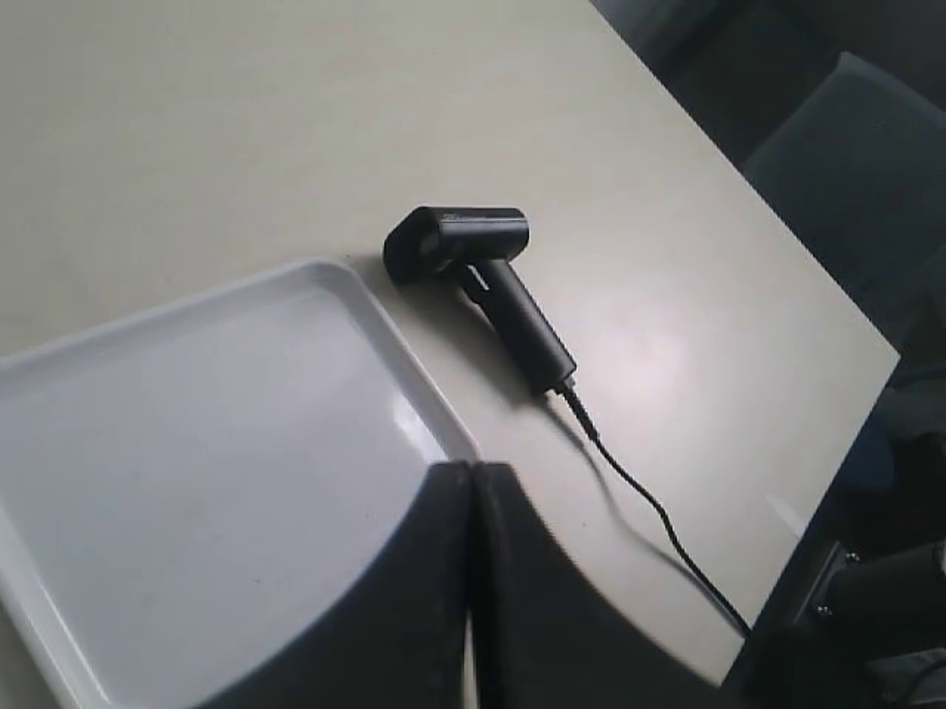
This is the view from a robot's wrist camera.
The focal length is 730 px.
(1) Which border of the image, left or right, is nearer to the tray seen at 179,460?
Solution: left
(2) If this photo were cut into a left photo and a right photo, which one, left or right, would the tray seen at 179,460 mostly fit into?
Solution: left
